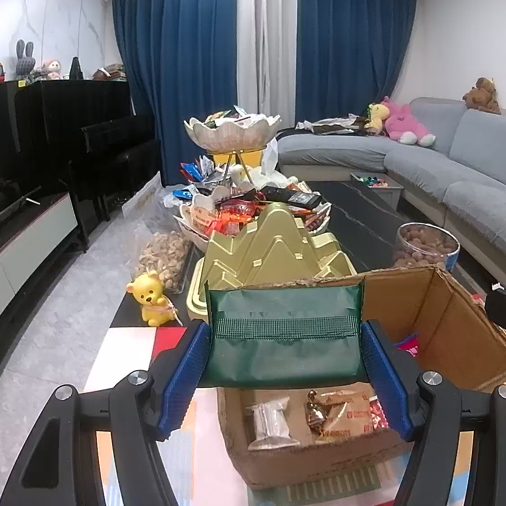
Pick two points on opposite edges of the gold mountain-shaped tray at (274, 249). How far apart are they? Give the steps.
True size ≈ 18.2 cm
Edge pixels: (192, 276), (331, 233)
Size in pixels = sqrt((331 - 192)^2 + (276 - 233)^2) = 145 px
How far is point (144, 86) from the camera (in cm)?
197.7
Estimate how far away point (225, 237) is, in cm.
31.5
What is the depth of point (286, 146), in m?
1.820
